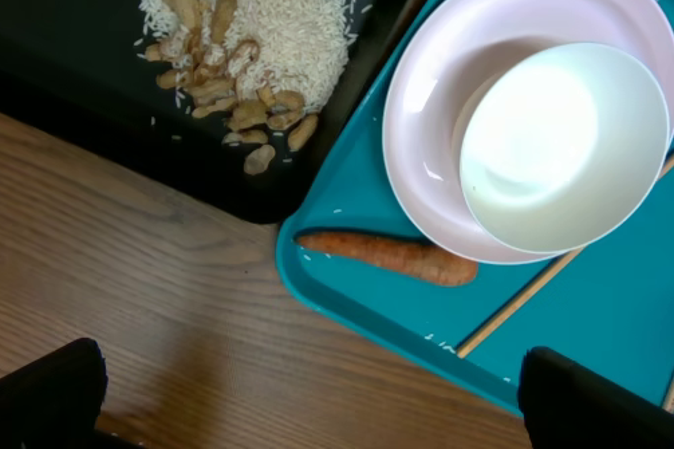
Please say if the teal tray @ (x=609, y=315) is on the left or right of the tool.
Right.
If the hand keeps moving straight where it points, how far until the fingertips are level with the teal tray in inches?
7.9 inches.
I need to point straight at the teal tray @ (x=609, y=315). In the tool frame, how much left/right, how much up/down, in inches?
9.2 inches right, then 6.1 inches down.
